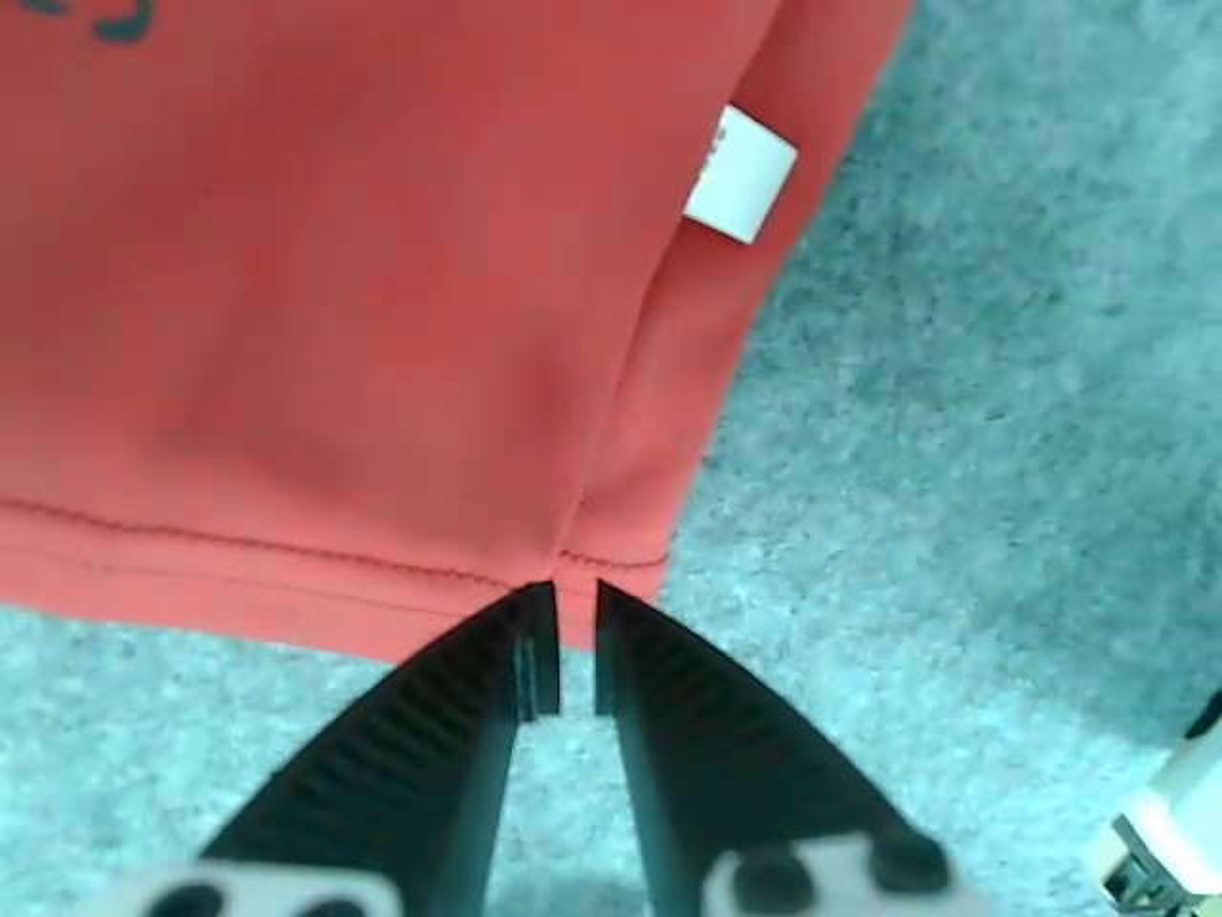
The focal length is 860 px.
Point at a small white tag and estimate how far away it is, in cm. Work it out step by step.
Location: (739, 172)
Edge pixels: (706, 160), (778, 193)
Span in pixels = √((778 − 706)² + (193 − 160)²) = 79 px
Actual span ≈ 1.2 cm
Depth = focal length × actual span / span in pixels = 860 × 1.2 / 79 = 13.1 cm
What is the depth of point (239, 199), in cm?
11.3
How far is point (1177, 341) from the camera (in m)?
0.162
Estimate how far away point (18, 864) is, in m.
0.156
